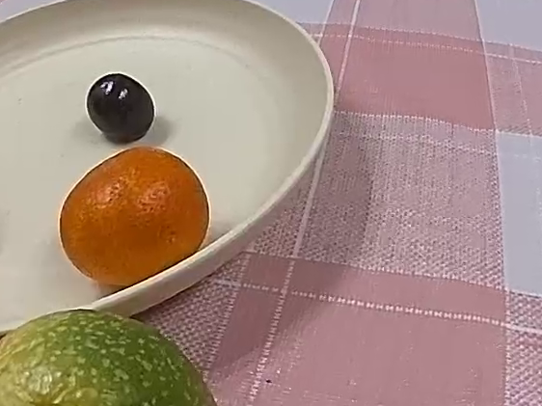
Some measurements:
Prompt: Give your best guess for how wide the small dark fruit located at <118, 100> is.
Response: About 26 millimeters

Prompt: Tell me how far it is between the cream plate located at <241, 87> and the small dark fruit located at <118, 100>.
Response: About 50 millimeters

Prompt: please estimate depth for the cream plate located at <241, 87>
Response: About 220 millimeters

